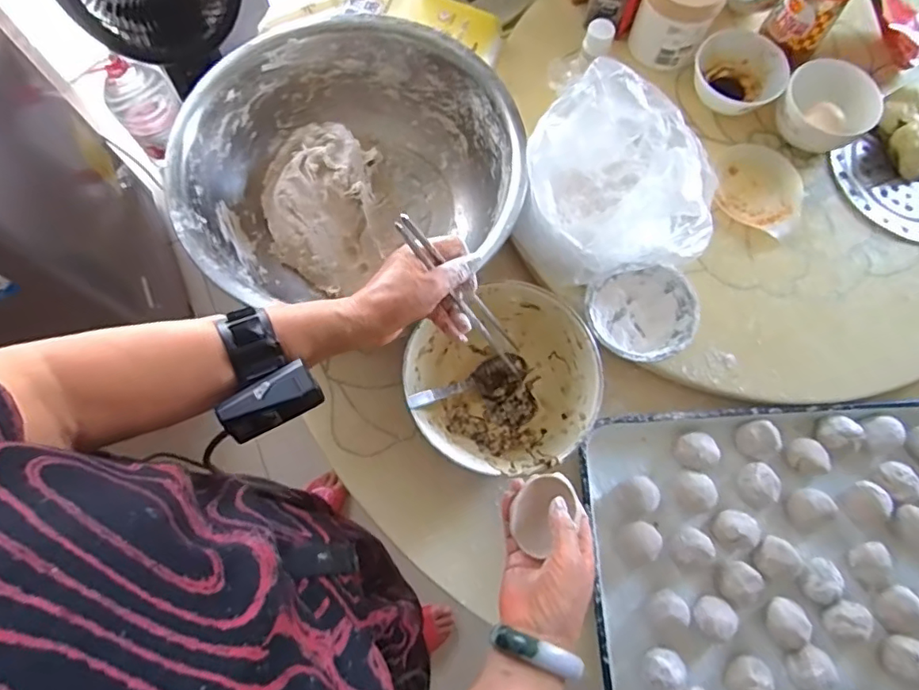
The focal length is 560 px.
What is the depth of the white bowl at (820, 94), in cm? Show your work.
Edges: (776, 105), (883, 105)
Physical size ≈ 13.3 cm
Apparent size = 883 - 776 = 107 px
Depth = focal length * physical size / apparent size = 560 * 13.3 / 107 = 69.6 cm
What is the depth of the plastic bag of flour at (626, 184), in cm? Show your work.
Edges: (603, 56), (603, 275)
Physical size ≈ 23.7 cm
Apparent size = 275 - 56 = 219 px
Depth = focal length * physical size / apparent size = 560 * 23.7 / 219 = 60.6 cm
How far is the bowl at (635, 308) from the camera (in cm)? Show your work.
Edges: (586, 313), (700, 313)
Physical size ≈ 12.7 cm
Apparent size = 700 - 586 = 114 px
Depth = focal length * physical size / apparent size = 560 * 12.7 / 114 = 62.4 cm
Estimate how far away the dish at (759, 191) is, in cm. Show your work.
Edges: (759, 144), (759, 230)
Physical size ≈ 10.5 cm
Apparent size = 230 - 144 = 86 px
Depth = focal length * physical size / apparent size = 560 * 10.5 / 86 = 68.4 cm
